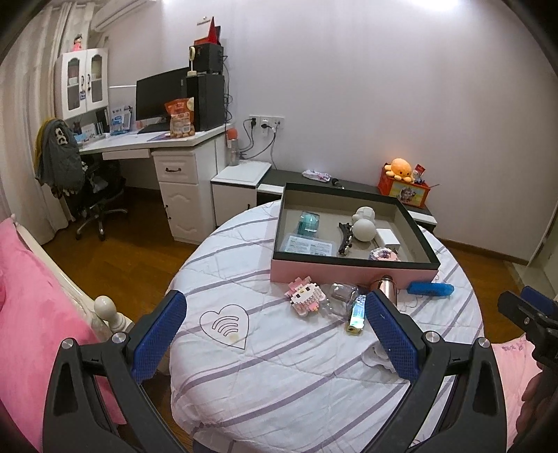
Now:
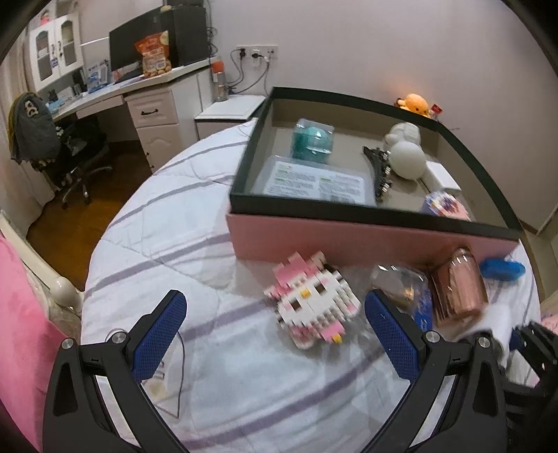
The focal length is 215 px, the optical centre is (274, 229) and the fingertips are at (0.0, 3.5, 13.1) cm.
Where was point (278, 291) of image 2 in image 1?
[290, 292]
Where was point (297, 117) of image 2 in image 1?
[300, 202]
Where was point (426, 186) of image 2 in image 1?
[377, 243]
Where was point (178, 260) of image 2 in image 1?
[241, 281]
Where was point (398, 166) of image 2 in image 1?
[357, 234]
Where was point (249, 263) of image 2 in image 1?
[276, 283]
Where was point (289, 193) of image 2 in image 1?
[296, 251]
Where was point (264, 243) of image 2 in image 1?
[285, 273]
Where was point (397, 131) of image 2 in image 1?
[359, 212]
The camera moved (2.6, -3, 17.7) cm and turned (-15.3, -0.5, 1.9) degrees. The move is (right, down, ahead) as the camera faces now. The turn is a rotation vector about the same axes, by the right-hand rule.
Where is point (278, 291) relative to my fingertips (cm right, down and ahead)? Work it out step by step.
Same point in image 1: (290, 292)
Lens distortion: small
With the camera's turn undone = (290, 292) rotated by (15.3, 0.5, -1.9) degrees = (292, 232)
Shift in y = 232 - 291 = -59 px
Pixels from centre = 232 - 229 = 3 px
Depth = (focal length * move down - pixels from centre * move ahead) / shift = (215 * (-3) - 3 * 17.7) / (-59) = (-645 - 53.1) / (-59) = -698.1 / (-59) = 11.8 cm
Right of the camera = (x - centre x) * depth / focal length = (278 - 274) * 11.8 / 215 = 0.2 cm
Down from the camera = (y - centre y) * depth / focal length = (291 - 229) * 11.8 / 215 = 3.4 cm
From the fingertips = (right, down, depth) - fingertips = (0.2, 3.4, 11.8) - (0.0, 3.5, 13.1) = (0.2, -0.1, -1.3) cm
Between the fingers? yes
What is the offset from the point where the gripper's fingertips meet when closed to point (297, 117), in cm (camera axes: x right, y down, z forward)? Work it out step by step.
Same point in image 1: (300, 202)
Lens distortion: too large to triangulate
Depth ~ 27.7 cm
Right of the camera ~ 3.3 cm
Down from the camera ~ -16.1 cm
From the fingertips = (right, down, depth) - fingertips = (3.3, -16.1, 27.7) - (0.0, 3.5, 13.1) = (3.3, -19.6, 14.6) cm
Between the fingers? no
